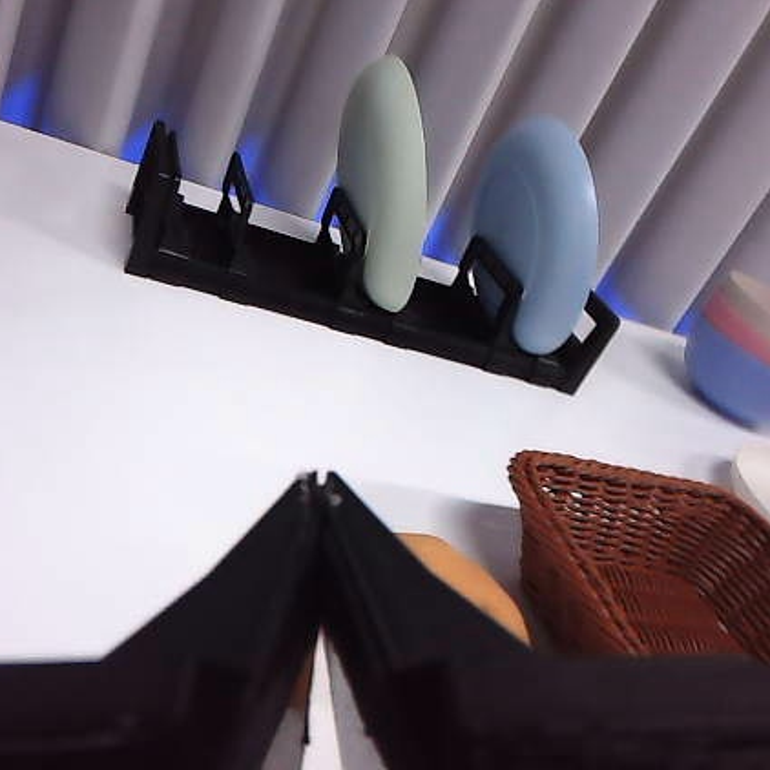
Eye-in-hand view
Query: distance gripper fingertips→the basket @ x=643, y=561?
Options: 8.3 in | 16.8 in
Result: 16.8 in
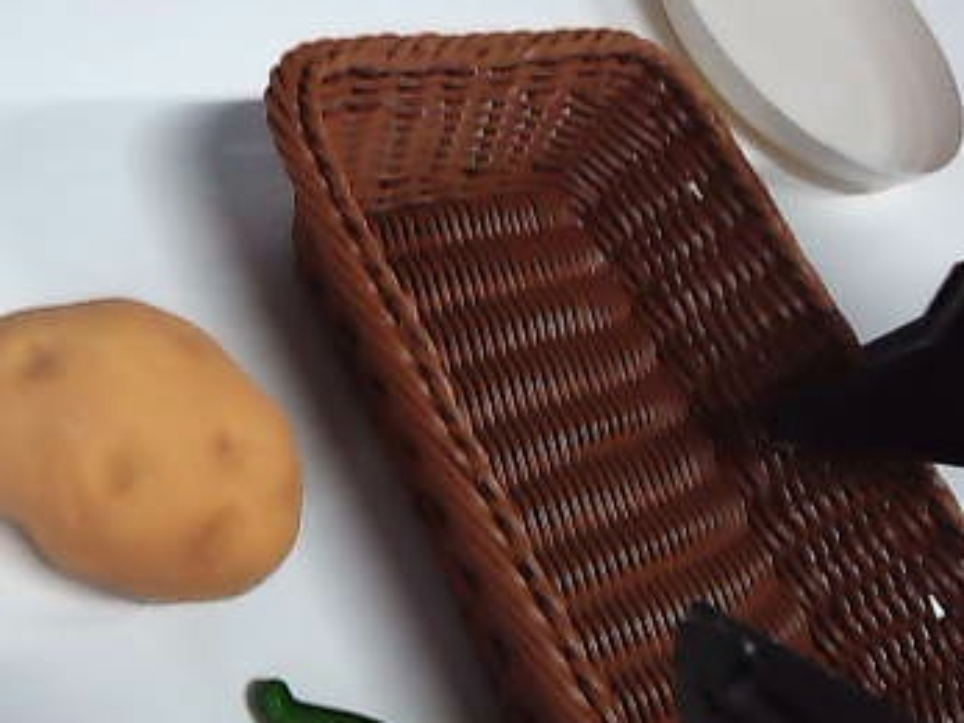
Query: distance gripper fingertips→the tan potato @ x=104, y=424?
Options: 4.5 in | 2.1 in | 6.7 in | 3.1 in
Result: 6.7 in
